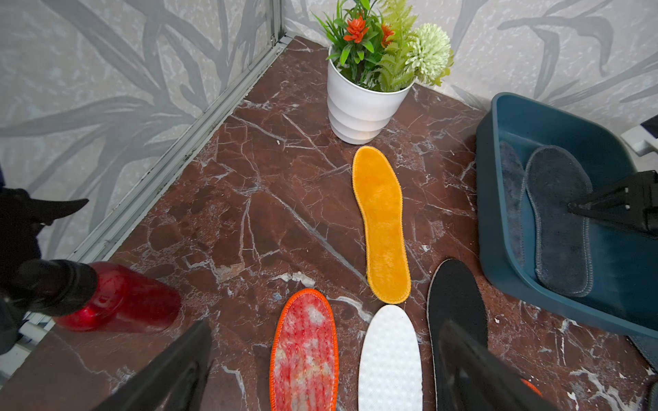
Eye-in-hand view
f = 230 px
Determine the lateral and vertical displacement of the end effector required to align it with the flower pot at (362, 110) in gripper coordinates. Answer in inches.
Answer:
1.9 in to the right, then 2.0 in up
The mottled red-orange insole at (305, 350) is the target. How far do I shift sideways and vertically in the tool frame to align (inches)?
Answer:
1.0 in to the left, then 6.3 in down
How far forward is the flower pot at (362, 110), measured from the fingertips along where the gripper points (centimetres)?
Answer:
Approx. 28.3 cm
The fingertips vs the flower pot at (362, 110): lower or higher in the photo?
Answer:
Lower
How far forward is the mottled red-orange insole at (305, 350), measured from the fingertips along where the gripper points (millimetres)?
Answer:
Approx. 96 mm
